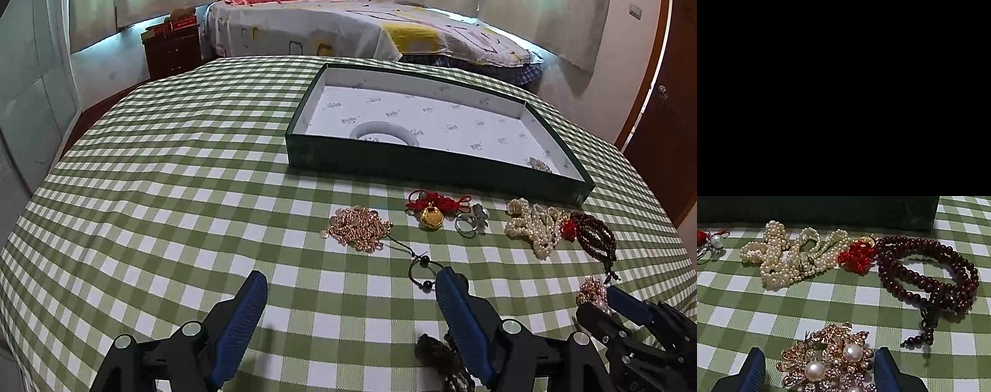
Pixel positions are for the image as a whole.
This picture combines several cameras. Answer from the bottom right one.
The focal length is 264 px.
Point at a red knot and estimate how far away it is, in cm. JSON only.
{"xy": [857, 259], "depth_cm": 16.8}
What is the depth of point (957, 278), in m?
0.155
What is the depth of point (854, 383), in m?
0.114
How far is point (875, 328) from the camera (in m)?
0.140
